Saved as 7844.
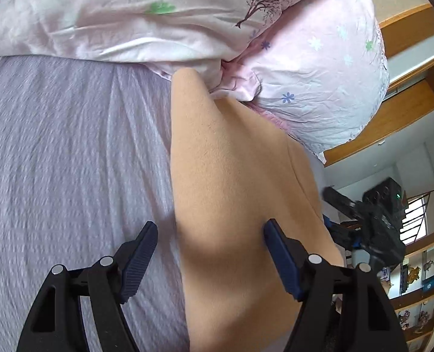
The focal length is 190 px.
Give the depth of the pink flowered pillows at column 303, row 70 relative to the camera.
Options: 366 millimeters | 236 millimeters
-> 236 millimeters
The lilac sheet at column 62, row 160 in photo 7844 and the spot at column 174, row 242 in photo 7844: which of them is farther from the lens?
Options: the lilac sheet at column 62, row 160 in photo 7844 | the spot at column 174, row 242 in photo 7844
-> the spot at column 174, row 242 in photo 7844
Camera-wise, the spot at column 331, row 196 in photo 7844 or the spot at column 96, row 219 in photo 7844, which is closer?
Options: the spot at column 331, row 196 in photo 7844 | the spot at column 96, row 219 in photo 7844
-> the spot at column 96, row 219 in photo 7844
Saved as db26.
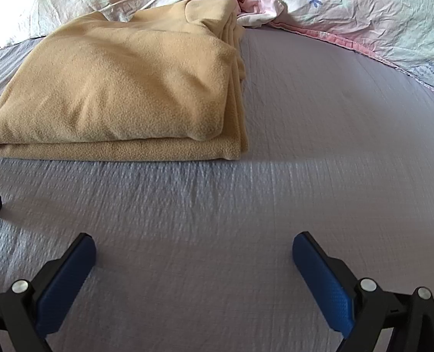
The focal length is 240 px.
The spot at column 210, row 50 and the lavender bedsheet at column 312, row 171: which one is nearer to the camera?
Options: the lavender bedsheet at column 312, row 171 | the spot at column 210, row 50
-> the spot at column 210, row 50
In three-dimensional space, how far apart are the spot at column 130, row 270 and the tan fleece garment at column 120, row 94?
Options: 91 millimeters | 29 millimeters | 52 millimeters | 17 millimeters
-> 91 millimeters
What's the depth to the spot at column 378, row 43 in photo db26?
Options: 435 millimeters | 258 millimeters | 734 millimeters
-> 258 millimeters
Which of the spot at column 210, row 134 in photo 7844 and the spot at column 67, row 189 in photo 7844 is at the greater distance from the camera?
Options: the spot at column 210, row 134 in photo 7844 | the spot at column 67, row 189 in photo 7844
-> the spot at column 210, row 134 in photo 7844
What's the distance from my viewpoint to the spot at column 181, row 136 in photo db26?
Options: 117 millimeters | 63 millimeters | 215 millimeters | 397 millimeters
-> 117 millimeters
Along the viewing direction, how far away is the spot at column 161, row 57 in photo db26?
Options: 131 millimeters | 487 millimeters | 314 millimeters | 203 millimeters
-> 131 millimeters
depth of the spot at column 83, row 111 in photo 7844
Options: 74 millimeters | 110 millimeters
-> 110 millimeters
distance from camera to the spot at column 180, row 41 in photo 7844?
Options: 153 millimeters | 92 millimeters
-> 153 millimeters
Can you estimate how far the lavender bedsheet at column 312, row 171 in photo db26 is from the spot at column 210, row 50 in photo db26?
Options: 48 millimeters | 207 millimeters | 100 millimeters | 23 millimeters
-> 100 millimeters
